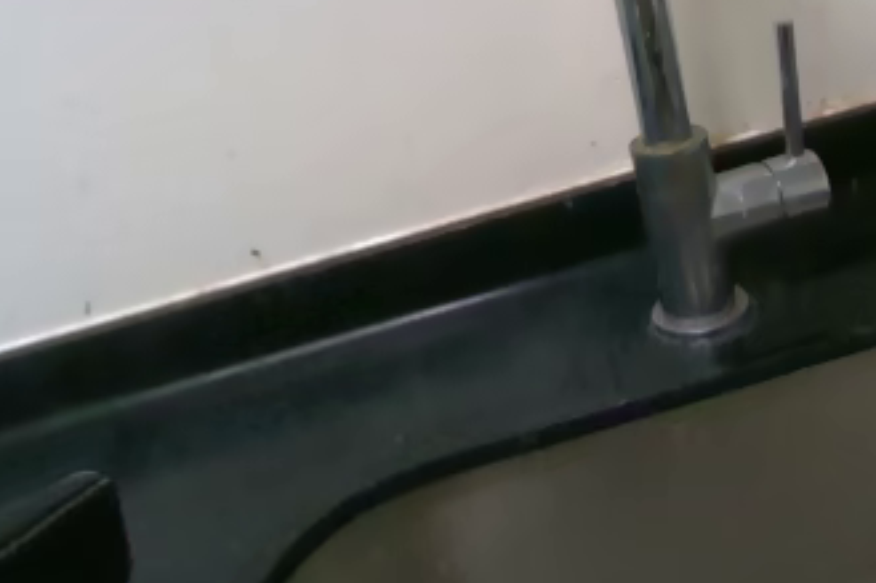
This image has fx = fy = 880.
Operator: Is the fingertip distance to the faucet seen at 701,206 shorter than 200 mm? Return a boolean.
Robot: False
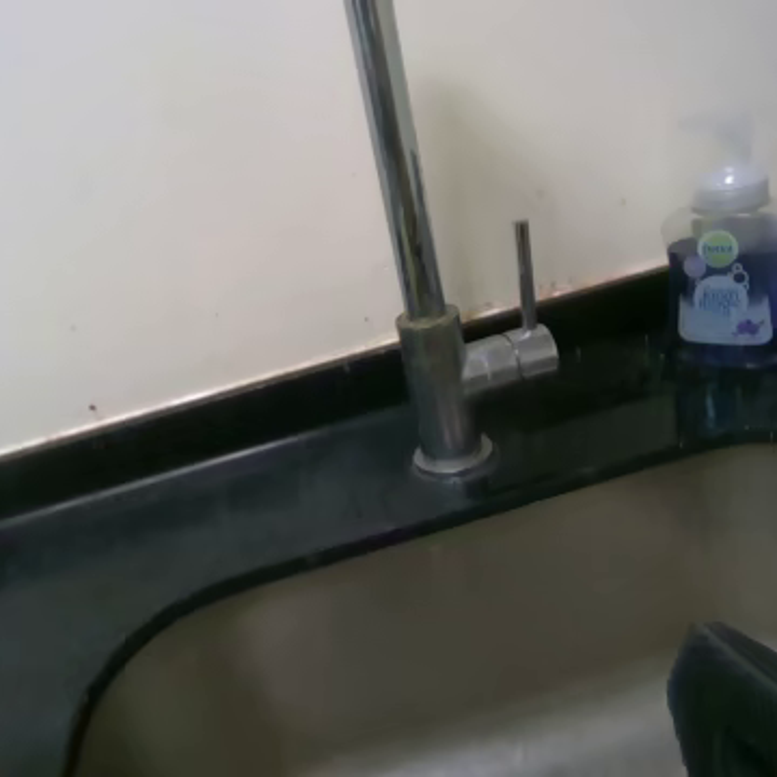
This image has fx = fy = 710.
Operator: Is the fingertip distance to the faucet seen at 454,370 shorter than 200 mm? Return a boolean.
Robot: False
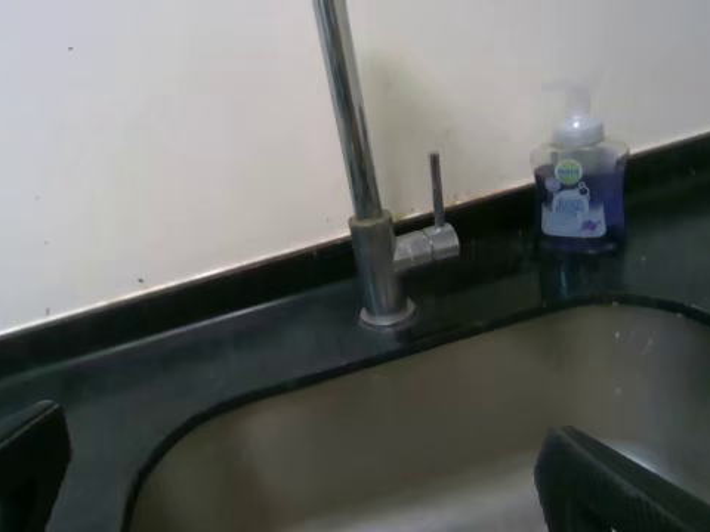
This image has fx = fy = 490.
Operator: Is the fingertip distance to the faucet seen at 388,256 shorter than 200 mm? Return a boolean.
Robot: False
